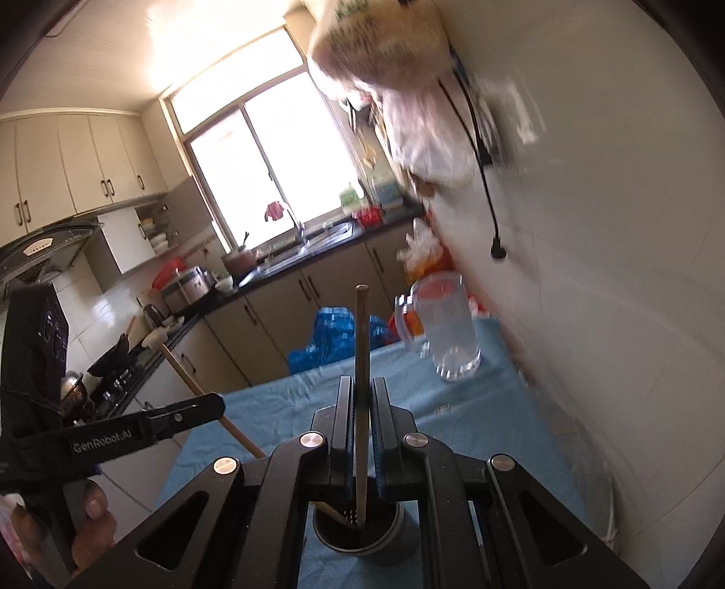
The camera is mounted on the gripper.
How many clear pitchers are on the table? There is one clear pitcher on the table.
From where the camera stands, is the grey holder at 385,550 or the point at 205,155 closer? It looks like the grey holder at 385,550 is nearer.
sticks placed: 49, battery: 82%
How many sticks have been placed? 49 sticks have been placed.
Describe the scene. This is a kitchen with pale cabinets, a dark countertop and a bright window above the sink. In front is a table with a blue covering, holding a clear pitcher and a dark round container with sticks in it. Black gripper jaws reach in from the bottom, and bags hang on the wall at the right.
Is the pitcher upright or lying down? The pitcher is standing upright.
